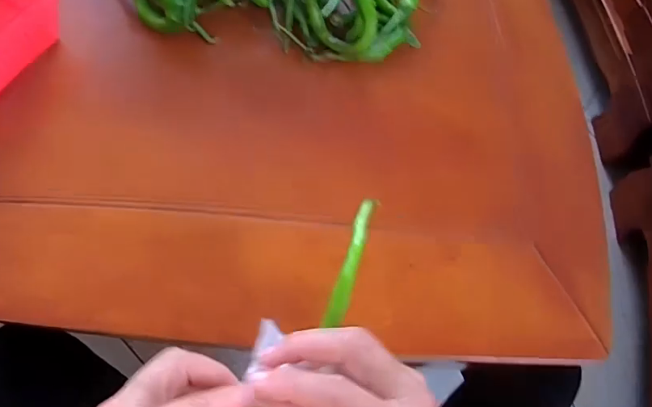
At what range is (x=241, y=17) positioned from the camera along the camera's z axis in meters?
0.392

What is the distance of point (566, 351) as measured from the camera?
351 millimetres

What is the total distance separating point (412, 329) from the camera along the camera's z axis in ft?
1.068

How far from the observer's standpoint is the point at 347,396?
0.202 metres

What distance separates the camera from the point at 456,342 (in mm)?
330

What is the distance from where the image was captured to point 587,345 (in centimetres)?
35.7

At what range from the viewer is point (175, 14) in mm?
343

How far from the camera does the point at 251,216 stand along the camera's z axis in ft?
1.081
